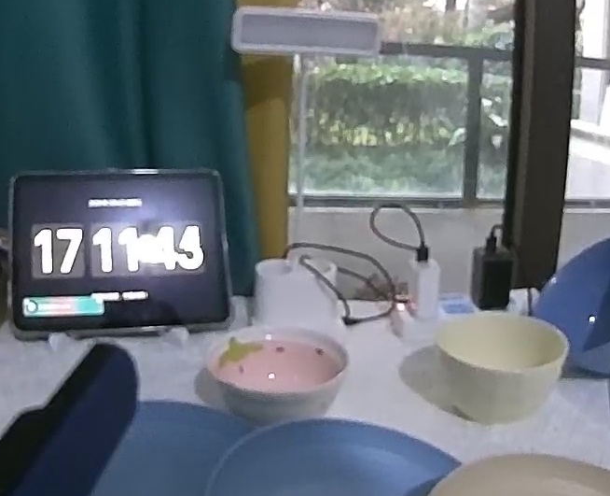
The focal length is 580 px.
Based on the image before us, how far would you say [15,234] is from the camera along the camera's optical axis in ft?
1.874

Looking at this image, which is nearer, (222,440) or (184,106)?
(222,440)

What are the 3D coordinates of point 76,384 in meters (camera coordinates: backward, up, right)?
(-0.096, -0.025, -0.042)

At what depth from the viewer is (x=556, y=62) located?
2.266 ft

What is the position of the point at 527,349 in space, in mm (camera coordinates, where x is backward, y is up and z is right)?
(-510, -100, 209)

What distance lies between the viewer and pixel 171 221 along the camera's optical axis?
62.9cm

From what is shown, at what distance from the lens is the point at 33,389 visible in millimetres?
481

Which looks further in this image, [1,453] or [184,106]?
[184,106]

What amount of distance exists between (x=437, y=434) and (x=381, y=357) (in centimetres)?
14.4

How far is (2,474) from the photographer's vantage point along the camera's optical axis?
0.075m

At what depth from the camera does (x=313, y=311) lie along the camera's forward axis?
2.070ft

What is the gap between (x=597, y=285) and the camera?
580 millimetres

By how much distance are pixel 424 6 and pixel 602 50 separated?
1.500 m

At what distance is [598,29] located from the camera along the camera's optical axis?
2007mm

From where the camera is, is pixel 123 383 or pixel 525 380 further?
pixel 525 380

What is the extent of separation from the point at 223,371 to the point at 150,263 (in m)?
0.182

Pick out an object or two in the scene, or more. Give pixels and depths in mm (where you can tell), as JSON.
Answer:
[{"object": "cream bowl", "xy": [498, 362]}, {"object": "pink strawberry bowl", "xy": [279, 370], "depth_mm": 517}, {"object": "tilted blue bowl", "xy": [605, 300], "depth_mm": 575}]

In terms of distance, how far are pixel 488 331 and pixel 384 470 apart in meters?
0.210
